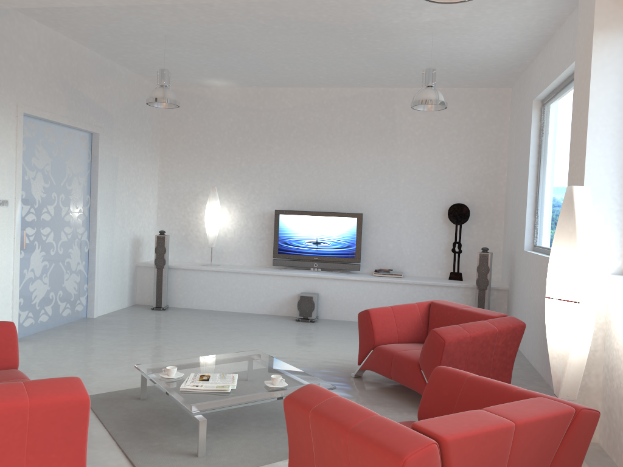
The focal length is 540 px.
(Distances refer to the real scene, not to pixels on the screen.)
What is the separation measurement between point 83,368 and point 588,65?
4897 millimetres

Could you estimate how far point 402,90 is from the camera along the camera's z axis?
8.20 metres

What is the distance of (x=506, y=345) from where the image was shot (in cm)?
442

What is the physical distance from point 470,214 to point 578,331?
15.9ft

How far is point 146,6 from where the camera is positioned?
5.34 meters

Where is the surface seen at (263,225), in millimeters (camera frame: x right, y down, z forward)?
(-765, -131, 8637)

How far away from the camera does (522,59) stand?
6521mm

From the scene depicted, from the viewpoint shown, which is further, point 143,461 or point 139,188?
point 139,188

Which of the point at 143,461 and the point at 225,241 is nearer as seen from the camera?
the point at 143,461

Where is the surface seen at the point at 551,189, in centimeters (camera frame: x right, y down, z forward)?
(263, -48, 591)

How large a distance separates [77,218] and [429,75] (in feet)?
15.4

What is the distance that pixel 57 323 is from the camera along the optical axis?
6.66m

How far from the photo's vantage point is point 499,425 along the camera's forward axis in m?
2.11

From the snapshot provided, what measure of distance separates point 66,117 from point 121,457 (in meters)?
4.59

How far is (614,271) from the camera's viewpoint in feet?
12.4

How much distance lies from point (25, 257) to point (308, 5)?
13.5 feet

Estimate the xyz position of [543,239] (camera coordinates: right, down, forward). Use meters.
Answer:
(2.64, 0.07, 6.14)

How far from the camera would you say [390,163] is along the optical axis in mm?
8259

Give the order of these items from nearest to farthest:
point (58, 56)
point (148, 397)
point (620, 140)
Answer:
1. point (620, 140)
2. point (148, 397)
3. point (58, 56)

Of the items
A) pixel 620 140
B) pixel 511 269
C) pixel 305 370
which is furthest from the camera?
pixel 511 269

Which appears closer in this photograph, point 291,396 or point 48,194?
point 291,396

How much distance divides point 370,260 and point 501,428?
6261mm

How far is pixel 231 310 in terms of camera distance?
8.14 meters
